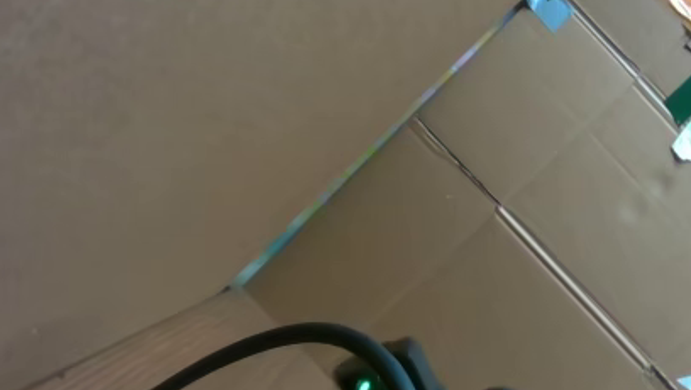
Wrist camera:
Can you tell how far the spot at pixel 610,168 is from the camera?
About 85.5cm
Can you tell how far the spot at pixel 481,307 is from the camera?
About 92.7cm
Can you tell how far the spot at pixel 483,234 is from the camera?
About 91.9cm
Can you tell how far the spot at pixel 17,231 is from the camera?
About 36.0cm
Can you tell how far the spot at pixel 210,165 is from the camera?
About 48.1cm
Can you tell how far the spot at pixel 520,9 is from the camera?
About 88.3cm
